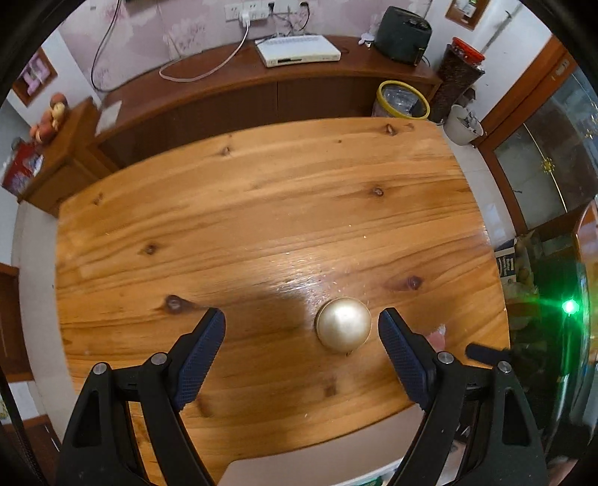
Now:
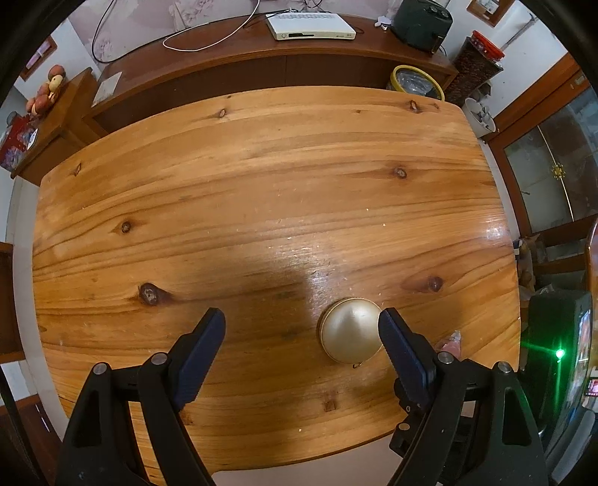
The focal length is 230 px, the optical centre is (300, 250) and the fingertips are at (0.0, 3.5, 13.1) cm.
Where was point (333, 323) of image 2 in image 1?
[326, 319]
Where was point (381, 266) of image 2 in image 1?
[365, 270]
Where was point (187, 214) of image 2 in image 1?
[204, 237]
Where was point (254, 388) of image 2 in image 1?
[264, 378]
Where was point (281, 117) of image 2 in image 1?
[275, 152]
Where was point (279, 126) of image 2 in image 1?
[274, 161]
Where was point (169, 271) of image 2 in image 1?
[190, 285]
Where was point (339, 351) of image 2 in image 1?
[334, 343]
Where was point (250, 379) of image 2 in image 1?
[260, 371]
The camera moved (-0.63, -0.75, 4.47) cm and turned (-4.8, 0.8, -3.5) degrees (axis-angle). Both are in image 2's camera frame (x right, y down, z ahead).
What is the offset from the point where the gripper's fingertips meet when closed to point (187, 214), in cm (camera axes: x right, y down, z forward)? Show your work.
Match in image 1: (204, 237)
Lens distortion: too large to triangulate
Depth ~ 17.7 cm
Right of the camera ~ -9.5 cm
Down from the camera ~ -3.1 cm
From the fingertips = (right, down, depth) - fingertips = (-9.5, -3.1, 17.7) - (0.0, 3.5, 13.1) = (-9.5, -6.6, 4.6) cm
Is that point where the fingertips would close? no
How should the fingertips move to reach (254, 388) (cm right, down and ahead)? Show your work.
Match in image 1: (264, 378)
Lens distortion: too large to triangulate
Depth ~ 16.1 cm
Right of the camera ~ -3.7 cm
Down from the camera ~ 11.3 cm
From the fingertips = (right, down, depth) - fingertips = (-3.7, 11.3, 16.1) - (0.0, 3.5, 13.1) = (-3.7, 7.8, 3.0) cm
Is that point where the fingertips would close? no
